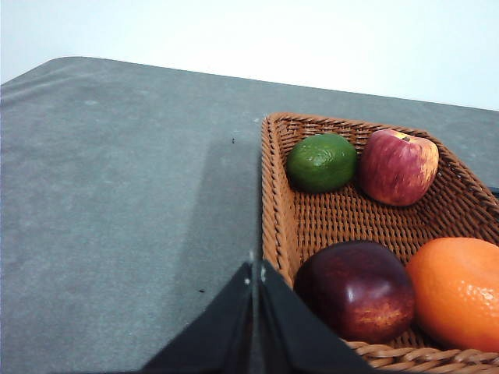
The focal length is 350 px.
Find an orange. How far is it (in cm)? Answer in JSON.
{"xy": [457, 289], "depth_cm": 20.5}
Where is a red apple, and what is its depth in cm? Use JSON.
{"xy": [398, 166], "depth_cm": 32.4}
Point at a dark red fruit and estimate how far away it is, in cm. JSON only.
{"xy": [355, 289], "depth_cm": 19.0}
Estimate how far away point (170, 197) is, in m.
0.348
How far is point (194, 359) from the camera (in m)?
0.072
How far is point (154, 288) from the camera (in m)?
0.255
